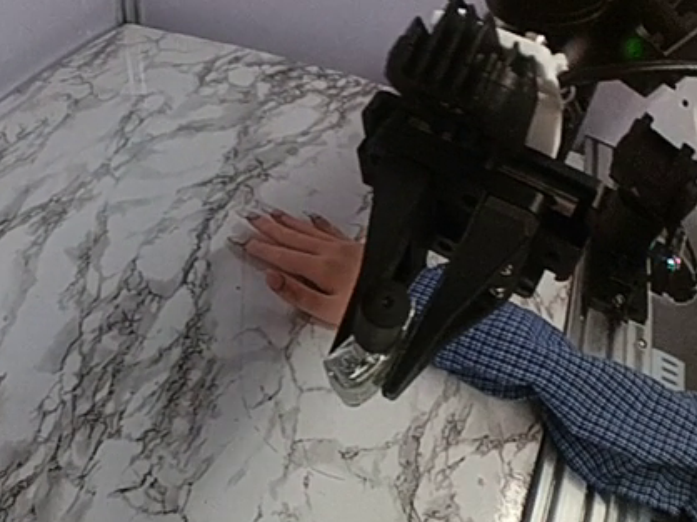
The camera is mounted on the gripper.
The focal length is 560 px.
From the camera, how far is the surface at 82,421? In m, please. 0.35 meters
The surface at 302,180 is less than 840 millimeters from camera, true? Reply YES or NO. YES
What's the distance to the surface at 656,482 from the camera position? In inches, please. 14 inches
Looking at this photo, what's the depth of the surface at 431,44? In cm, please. 13 centimeters
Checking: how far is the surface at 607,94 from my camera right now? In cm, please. 67 centimeters
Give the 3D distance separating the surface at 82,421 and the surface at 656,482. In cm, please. 42 centimeters
